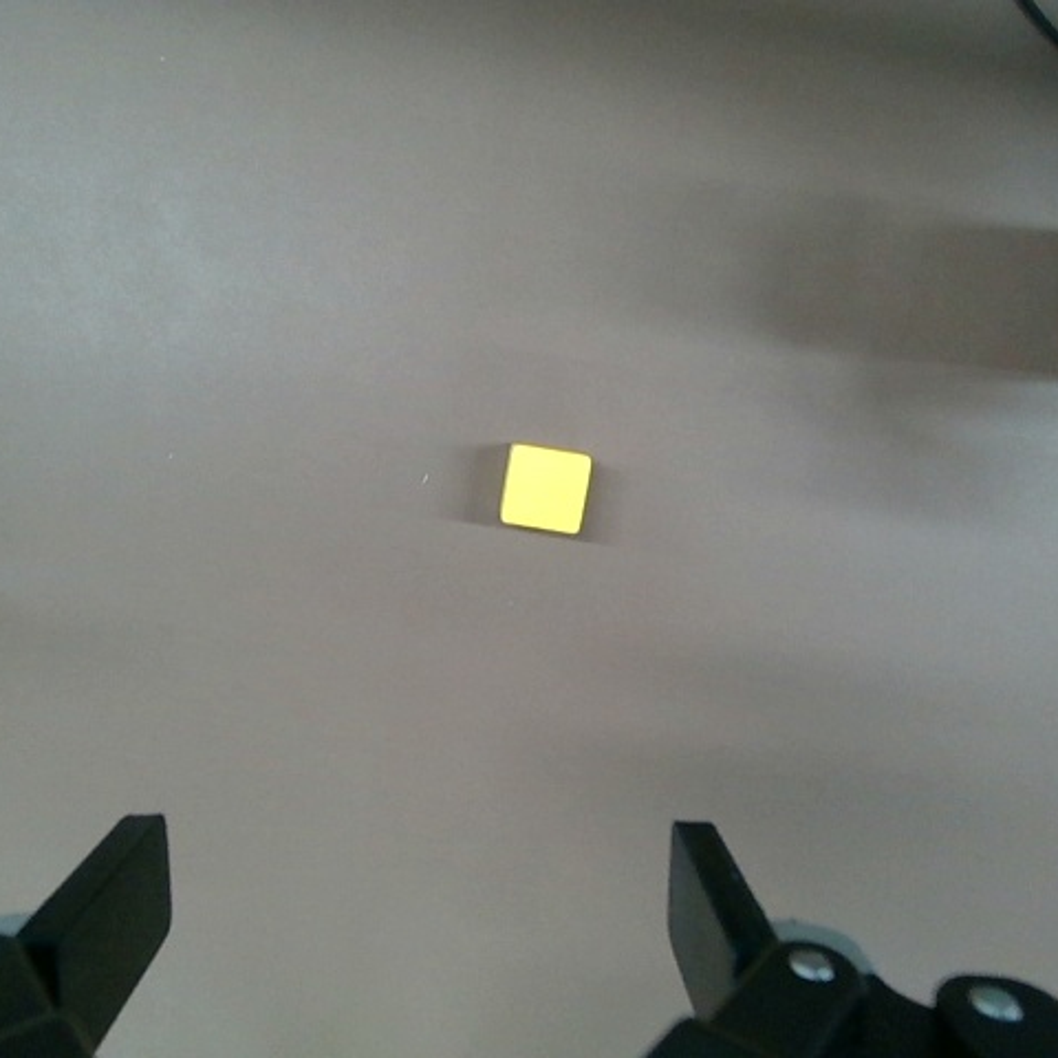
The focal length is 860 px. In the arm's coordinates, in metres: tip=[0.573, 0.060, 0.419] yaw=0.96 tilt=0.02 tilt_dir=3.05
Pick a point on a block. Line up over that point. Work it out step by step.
Block: at (549, 479)
Going straight down, the gripper lands at: (468, 558)
Gap right in the image: about 0.052 m
Gap up in the image: about 0.055 m
Image right, in the arm's axes = (cos(yaw), sin(yaw)) = (cos(0.96), sin(0.96)) = (0.574, 0.819)
Image up, in the arm's axes = (-sin(yaw), cos(yaw)) = (-0.819, 0.574)
Move = gap right * image right + gap up * image up = 0.052 * (0.574, 0.819) + 0.055 * (-0.819, 0.574) = (-0.015, 0.074) m
Target = tip + move = (0.573, 0.060) + (-0.015, 0.074) = (0.558, 0.134) m
Distance to move = sqrt((-0.015)^2 + 0.074^2) = 0.076 m
Lined up to begin with (within 0.02 m)? 0.076 >= 0.02, so no
